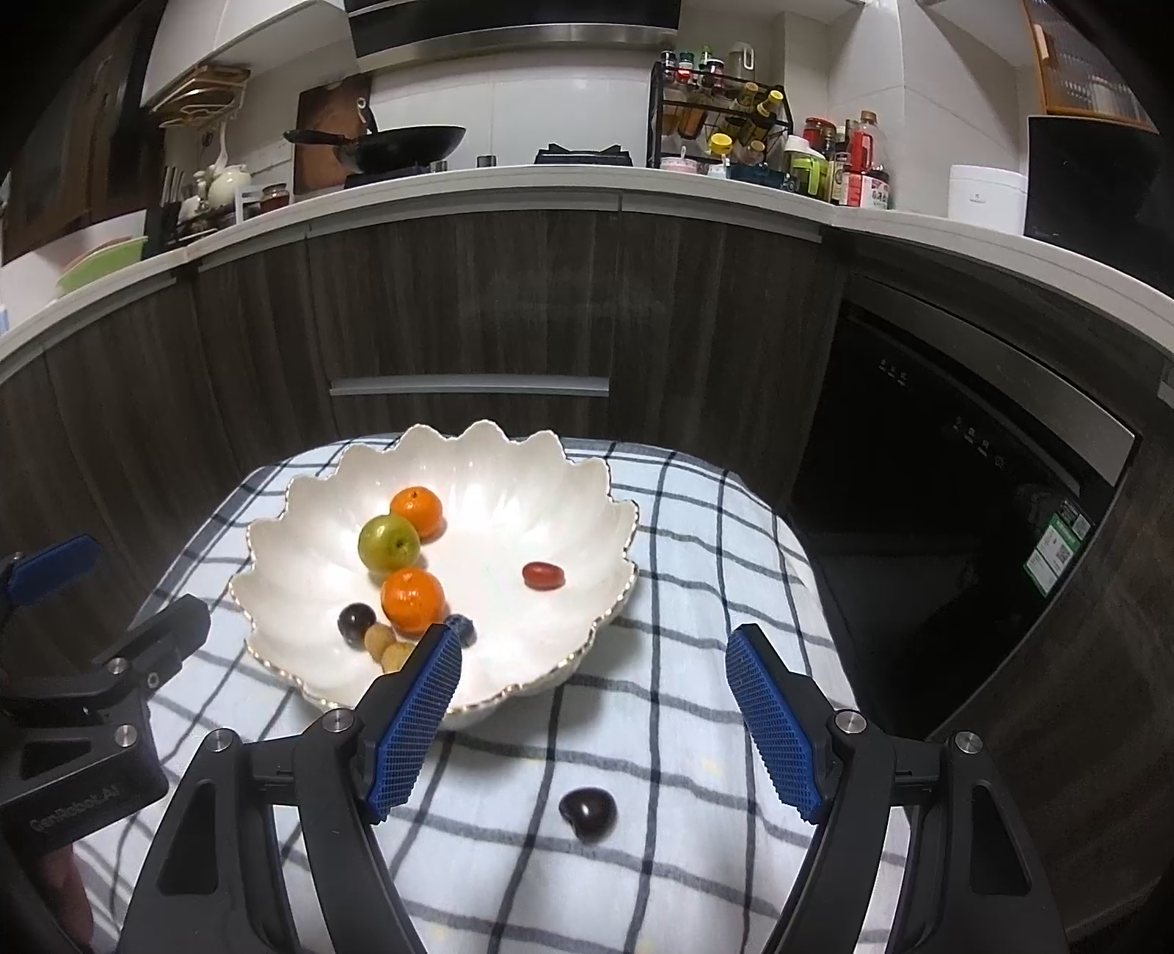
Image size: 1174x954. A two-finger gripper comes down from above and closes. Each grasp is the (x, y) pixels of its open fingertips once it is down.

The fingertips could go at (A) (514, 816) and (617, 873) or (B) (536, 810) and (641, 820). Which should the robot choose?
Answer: B

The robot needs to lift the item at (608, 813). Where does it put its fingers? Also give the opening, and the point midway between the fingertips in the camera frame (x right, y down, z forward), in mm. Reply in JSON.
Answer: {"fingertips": [[540, 818], [638, 813]], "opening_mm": 50, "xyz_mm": [-2, 157, 190]}

